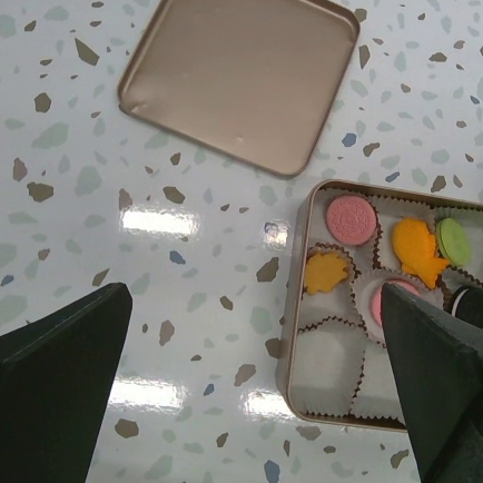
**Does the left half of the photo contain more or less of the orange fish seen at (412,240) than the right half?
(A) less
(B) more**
A

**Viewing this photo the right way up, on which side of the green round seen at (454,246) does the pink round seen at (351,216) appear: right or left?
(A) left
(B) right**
A

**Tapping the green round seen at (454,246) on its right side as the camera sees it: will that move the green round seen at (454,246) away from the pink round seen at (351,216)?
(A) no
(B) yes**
A

